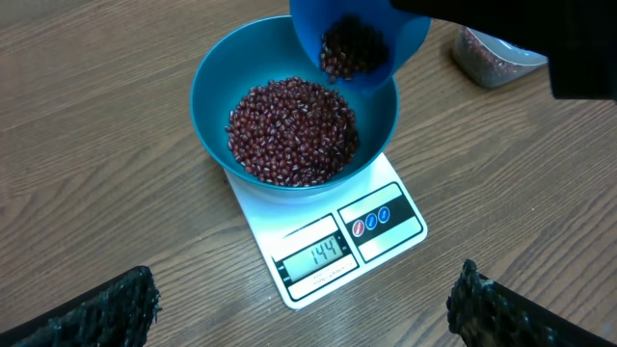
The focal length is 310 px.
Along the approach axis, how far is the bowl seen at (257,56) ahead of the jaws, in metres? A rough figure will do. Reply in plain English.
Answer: The forward distance from the fingertips along the tool axis to the bowl seen at (257,56) is 0.25 m.
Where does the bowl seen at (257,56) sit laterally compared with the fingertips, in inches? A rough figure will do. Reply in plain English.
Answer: Measured left/right from the fingertips, the bowl seen at (257,56) sits 2 in to the left.
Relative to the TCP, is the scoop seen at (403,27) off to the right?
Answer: Yes.
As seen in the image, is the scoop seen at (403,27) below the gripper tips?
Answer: No.
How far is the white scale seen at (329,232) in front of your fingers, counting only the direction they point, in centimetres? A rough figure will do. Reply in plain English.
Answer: The white scale seen at (329,232) lies ahead of the gripper tips, along the gripper axis, by 17 cm.
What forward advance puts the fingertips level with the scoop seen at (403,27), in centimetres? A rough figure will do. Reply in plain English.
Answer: Measured along the approach axis, the fingertips are short of the scoop seen at (403,27) by 11 cm.
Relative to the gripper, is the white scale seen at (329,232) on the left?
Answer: No.
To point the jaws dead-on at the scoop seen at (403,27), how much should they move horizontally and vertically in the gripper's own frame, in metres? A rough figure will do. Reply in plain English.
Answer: Aligning the claw with the scoop seen at (403,27) in the gripper frame takes 0.05 m to the right and 0.07 m up.
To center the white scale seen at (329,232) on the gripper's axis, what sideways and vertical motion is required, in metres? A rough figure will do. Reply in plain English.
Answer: To line the gripper up with the white scale seen at (329,232) in its own frame, it should move 0.02 m to the right and 0.10 m down.
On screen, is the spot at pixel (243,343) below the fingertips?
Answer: Yes.
